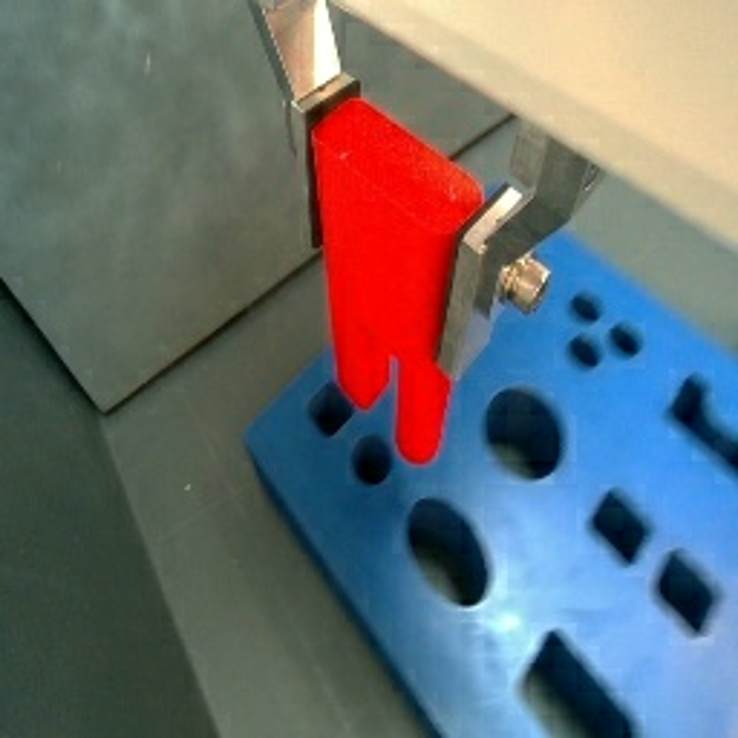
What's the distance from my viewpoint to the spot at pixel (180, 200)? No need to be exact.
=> I'd estimate 0.32 m.
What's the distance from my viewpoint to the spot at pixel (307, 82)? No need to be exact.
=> I'd estimate 0.13 m.
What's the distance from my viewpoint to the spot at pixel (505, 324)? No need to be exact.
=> I'd estimate 0.28 m.
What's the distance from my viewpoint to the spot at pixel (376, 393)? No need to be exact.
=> I'd estimate 0.20 m.
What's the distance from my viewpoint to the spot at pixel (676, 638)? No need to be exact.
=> I'd estimate 0.20 m.
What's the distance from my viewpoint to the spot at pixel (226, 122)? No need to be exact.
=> I'd estimate 0.33 m.
